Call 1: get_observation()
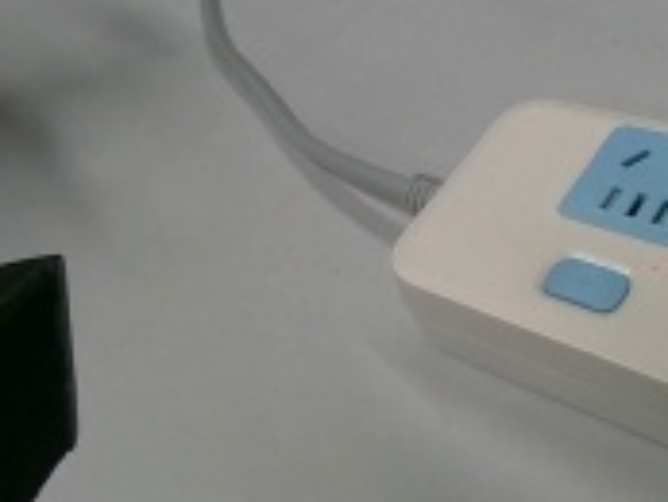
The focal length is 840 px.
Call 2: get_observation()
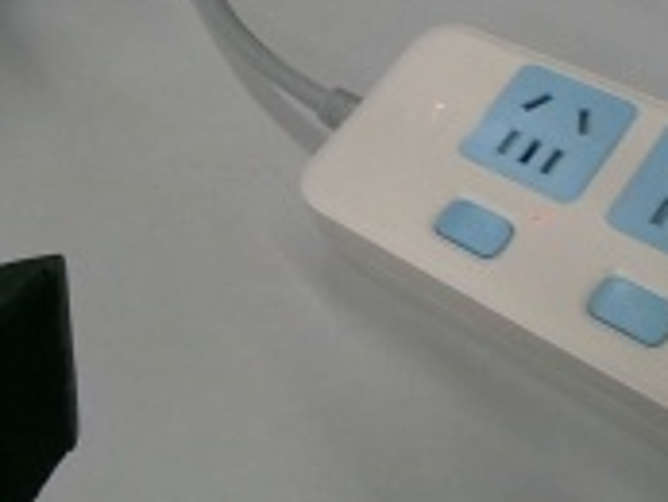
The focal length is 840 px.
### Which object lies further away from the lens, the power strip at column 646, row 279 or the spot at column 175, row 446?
spot at column 175, row 446

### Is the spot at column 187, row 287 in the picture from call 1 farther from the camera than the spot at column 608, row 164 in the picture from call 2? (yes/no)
Yes

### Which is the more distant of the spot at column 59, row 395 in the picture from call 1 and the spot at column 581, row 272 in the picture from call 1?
spot at column 581, row 272 in the picture from call 1

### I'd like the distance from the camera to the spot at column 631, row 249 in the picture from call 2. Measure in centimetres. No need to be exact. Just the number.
18

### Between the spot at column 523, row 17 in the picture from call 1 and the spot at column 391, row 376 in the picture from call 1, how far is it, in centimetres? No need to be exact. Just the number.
16

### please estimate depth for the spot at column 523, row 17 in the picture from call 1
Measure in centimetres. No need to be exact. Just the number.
31

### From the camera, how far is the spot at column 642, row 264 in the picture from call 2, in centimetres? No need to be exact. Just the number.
18

